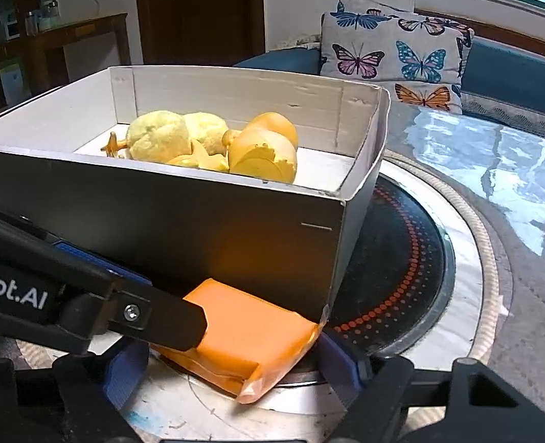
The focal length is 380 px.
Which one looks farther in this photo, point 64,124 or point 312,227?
point 64,124

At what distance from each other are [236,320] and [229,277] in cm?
4.6

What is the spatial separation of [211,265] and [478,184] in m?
0.24

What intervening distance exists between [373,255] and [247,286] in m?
0.08

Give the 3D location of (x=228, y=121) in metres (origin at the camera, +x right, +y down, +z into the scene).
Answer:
(-0.039, -0.092, 0.340)

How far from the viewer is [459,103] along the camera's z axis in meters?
1.32

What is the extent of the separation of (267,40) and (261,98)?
71.39 inches

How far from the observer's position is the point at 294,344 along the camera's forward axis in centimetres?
12.8

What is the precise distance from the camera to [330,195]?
14.0 centimetres

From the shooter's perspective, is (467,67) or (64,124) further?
(467,67)

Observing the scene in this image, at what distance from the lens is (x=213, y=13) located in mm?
2090

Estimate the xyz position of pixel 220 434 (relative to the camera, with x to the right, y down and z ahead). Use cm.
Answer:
(-1.8, 8.0, 12.7)

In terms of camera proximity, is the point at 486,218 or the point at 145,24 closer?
the point at 486,218

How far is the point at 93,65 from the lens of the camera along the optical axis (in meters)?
2.36

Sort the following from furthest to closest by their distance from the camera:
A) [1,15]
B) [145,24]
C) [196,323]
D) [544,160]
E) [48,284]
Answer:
1. [1,15]
2. [145,24]
3. [544,160]
4. [196,323]
5. [48,284]

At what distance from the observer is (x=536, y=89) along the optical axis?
1335 mm

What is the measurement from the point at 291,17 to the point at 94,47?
142.8 cm

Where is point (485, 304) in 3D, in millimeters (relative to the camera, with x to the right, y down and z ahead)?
(118, 43, 182)

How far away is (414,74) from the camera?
1337 mm

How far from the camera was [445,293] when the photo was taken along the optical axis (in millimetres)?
192

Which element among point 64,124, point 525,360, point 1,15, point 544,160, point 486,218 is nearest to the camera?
point 525,360

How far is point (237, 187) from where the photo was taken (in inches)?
5.83

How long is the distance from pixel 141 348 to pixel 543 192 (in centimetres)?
35.2
